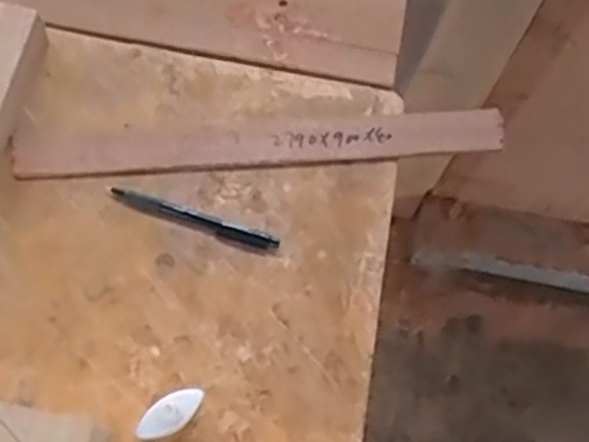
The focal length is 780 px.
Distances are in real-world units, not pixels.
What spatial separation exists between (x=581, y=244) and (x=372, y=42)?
2.628ft

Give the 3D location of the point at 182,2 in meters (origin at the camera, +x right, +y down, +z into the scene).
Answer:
(-0.097, -0.190, 0.675)

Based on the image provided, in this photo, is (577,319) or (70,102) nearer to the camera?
(70,102)

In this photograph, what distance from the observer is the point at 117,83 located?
63.5cm

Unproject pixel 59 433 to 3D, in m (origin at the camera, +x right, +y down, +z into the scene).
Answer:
(-0.146, 0.132, 0.481)

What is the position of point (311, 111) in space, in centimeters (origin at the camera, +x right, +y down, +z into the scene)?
(1.4, -9.0, 64.5)

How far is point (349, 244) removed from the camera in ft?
2.003

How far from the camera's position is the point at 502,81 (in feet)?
3.408

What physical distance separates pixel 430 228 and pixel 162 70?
0.797 meters

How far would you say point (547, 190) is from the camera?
1281 mm

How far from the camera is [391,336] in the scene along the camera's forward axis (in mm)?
1341

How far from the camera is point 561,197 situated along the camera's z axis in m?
1.289

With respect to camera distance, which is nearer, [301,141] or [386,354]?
[301,141]

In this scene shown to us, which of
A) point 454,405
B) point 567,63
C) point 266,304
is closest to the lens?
point 266,304

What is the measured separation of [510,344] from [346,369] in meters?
0.859

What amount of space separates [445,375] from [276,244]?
2.663 ft

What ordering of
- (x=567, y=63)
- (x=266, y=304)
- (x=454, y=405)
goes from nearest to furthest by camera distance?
(x=266, y=304) < (x=567, y=63) < (x=454, y=405)

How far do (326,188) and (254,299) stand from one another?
0.108 m

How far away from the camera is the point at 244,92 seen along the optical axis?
0.645 meters

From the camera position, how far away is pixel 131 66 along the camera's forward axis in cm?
64.2

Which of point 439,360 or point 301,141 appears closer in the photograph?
point 301,141

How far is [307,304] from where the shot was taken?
590 millimetres

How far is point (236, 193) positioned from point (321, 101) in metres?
0.108
